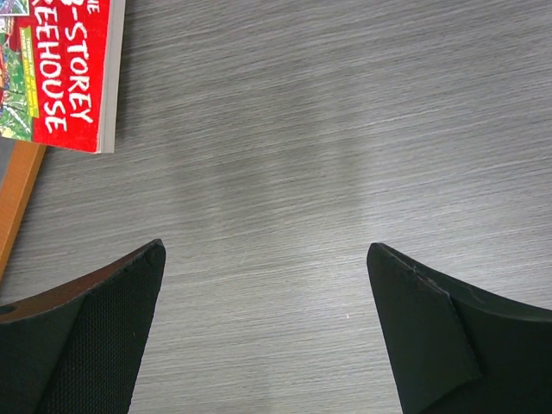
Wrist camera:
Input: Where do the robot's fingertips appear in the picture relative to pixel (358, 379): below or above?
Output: above
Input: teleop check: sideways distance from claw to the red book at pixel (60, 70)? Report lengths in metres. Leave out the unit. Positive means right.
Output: -0.148
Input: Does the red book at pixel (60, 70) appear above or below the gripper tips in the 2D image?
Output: above
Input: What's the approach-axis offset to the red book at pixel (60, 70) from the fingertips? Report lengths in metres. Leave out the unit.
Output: 0.145
